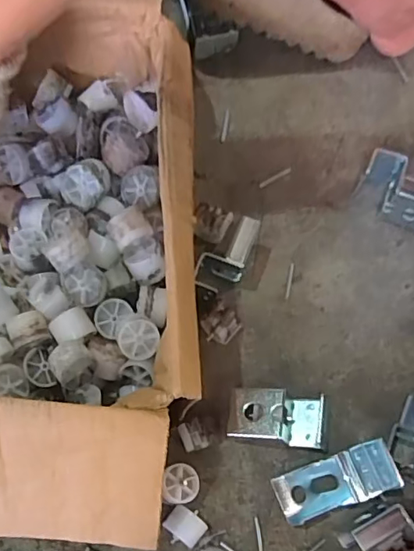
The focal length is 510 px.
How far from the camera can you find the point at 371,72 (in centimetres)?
65.3

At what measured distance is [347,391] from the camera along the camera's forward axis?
495mm

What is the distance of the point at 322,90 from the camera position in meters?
0.639

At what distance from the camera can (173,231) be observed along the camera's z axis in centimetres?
40.3

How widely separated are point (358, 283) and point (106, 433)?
31.1 centimetres

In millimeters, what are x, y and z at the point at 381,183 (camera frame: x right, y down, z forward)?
(171, -77, 595)

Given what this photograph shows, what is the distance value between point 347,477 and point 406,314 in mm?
181

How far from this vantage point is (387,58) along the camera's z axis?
654mm

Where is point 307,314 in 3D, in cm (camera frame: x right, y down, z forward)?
(9.5, 4.8, 52.7)

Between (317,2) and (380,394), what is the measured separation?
36.9 centimetres

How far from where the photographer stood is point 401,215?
571mm

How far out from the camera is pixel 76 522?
1.212 feet

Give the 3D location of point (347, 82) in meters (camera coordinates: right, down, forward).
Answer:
(0.141, -0.184, 0.647)

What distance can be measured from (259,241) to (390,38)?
241 mm

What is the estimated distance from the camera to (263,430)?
0.436 meters

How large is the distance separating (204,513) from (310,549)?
10.0 cm

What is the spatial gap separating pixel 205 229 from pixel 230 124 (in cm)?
13.4

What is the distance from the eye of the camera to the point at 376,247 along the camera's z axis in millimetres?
566
